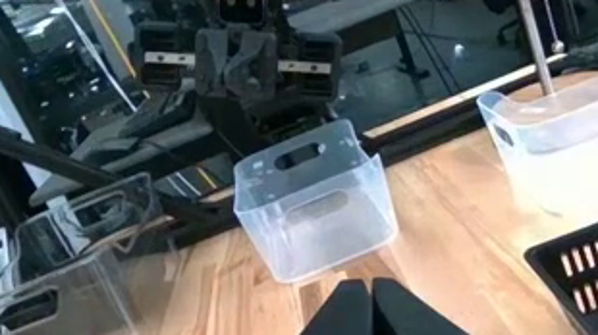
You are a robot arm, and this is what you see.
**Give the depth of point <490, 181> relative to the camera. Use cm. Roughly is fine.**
The depth is 61 cm.

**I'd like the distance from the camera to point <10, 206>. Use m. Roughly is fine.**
The camera is 0.76 m from point <10, 206>.

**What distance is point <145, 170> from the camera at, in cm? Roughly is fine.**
Approximately 115 cm.

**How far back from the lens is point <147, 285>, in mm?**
Roughly 618 mm from the viewpoint.

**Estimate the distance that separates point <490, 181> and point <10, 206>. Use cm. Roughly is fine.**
The distance is about 56 cm.

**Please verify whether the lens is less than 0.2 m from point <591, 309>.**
No

